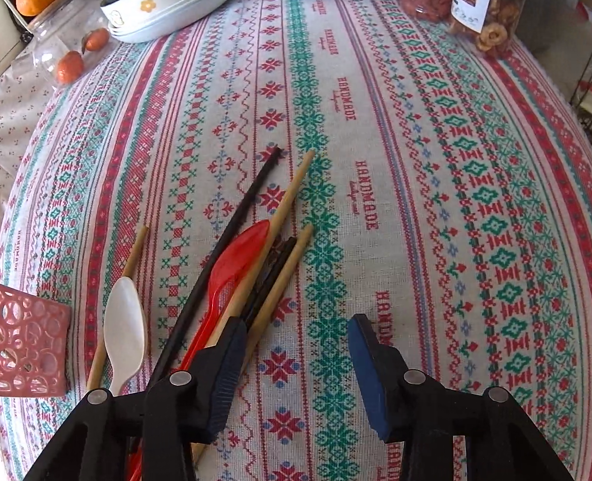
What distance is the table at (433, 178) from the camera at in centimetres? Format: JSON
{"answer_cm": 14.0}
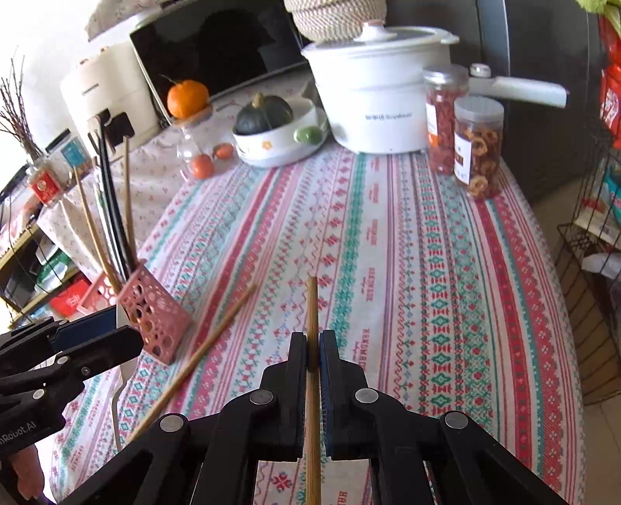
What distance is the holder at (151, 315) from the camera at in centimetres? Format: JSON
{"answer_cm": 25.9}
